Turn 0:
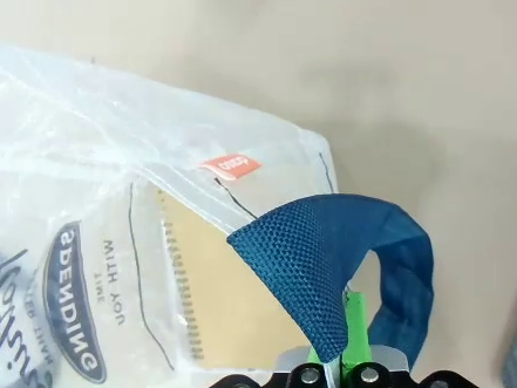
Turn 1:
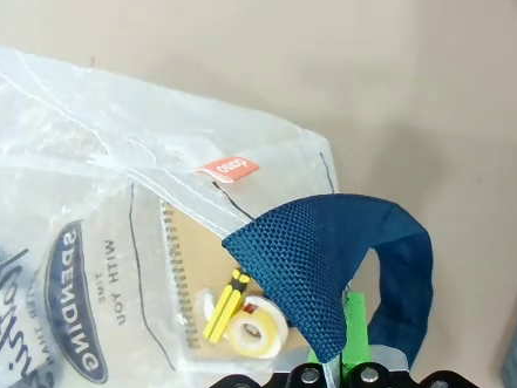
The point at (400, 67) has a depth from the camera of 14.6 inches.
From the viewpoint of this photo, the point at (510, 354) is 13.1 inches away.
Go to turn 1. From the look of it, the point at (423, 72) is 14.4 inches from the camera.
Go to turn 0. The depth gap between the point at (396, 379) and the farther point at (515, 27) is 9.2 inches.
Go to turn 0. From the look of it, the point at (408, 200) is 14.8 inches from the camera.
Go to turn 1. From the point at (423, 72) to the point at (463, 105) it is 1.9 inches.
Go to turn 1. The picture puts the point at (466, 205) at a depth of 14.1 inches.
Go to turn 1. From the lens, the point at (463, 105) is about 13.9 inches away.
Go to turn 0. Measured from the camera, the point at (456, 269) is 14.2 inches away.
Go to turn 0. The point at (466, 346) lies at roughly 14.1 inches from the camera.
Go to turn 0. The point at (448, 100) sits 14.1 inches from the camera.
